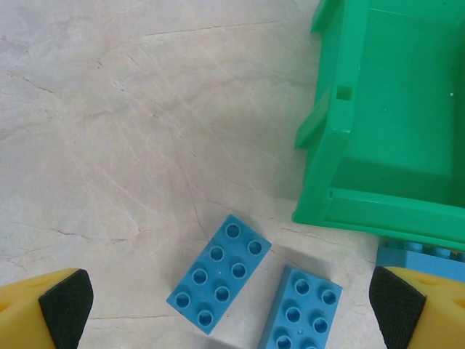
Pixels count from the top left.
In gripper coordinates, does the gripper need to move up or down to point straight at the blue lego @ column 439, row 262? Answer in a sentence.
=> In the gripper's frame, the vertical direction toward the blue lego @ column 439, row 262 is down.
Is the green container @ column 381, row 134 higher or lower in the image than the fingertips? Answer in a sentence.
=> The green container @ column 381, row 134 is higher in the image.
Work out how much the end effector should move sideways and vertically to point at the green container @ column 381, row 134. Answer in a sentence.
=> The gripper is lined up with the green container @ column 381, row 134 once it moves 107 mm right and 11 mm up.
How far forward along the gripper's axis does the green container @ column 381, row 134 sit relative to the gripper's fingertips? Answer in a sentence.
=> The approach-axis offset between the TCP and the green container @ column 381, row 134 is 122 mm.
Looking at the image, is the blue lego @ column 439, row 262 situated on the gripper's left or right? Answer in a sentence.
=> Horizontally, the blue lego @ column 439, row 262 is offset from the gripper to the right.
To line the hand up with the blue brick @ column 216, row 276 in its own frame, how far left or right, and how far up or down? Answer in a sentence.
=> The alignment correction needed for the blue brick @ column 216, row 276 in the gripper's own frame is 7 mm left and 53 mm down.
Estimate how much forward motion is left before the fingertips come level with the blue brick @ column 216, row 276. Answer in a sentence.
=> Along where the gripper points, the separation between its tips and the blue brick @ column 216, row 276 is 55 mm.
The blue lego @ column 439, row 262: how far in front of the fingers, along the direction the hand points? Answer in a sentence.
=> Measured along the approach axis, the fingertips are short of the blue lego @ column 439, row 262 by 51 mm.
